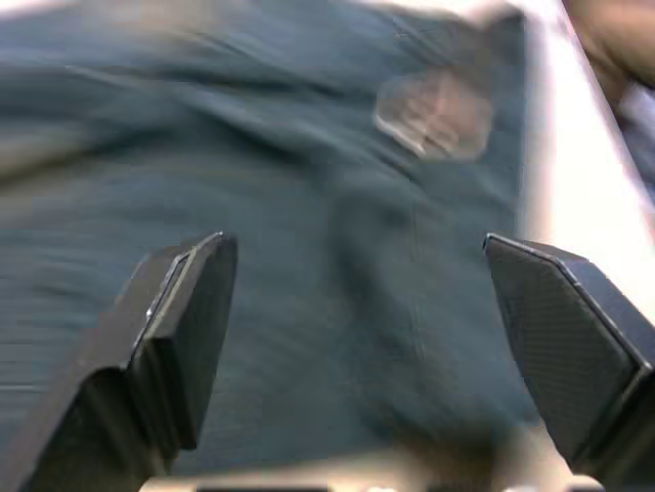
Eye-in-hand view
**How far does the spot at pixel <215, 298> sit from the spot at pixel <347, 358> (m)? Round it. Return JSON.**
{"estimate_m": 0.10}

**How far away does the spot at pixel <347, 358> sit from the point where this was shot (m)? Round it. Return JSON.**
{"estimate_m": 0.17}

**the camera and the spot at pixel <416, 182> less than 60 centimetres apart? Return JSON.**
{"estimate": true}

